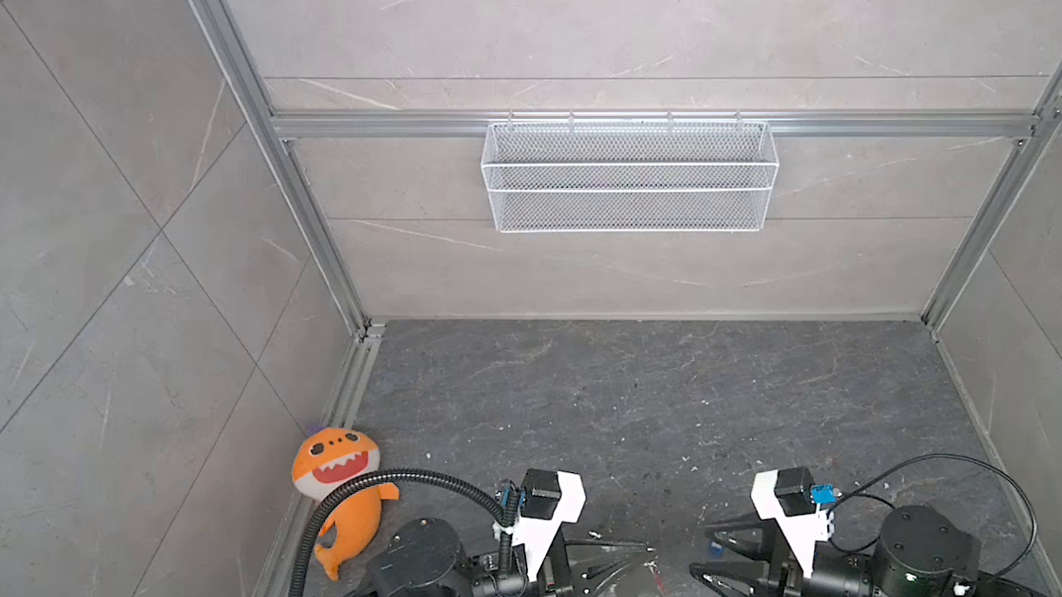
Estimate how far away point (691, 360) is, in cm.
116.6
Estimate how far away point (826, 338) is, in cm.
120.6
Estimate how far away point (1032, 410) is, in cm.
99.5
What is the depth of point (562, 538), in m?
0.54
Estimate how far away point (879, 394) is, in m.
1.11
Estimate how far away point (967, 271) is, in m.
1.14
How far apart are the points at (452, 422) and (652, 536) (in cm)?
41.0
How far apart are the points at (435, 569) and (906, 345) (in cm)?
105.3
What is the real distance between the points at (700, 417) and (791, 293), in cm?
35.0
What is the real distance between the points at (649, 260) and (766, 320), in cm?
27.4
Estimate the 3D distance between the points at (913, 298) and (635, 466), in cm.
68.8
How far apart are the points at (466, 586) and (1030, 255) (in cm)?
102.1
